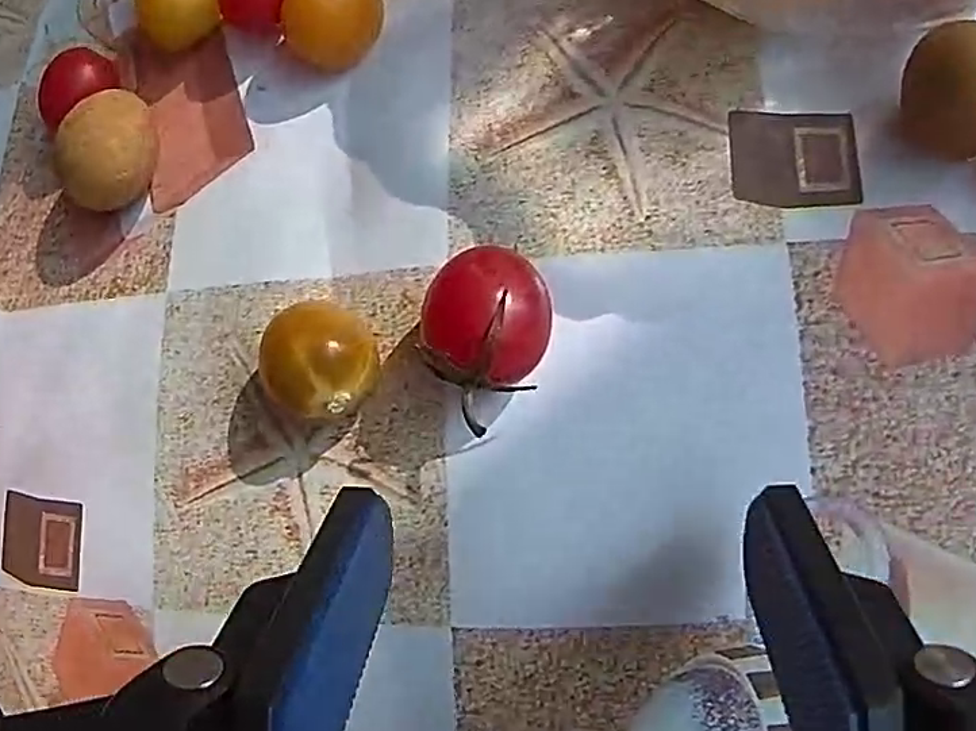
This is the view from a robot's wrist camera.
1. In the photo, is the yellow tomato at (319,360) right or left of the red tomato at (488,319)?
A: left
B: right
A
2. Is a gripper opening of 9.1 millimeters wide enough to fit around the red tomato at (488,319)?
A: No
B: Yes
A
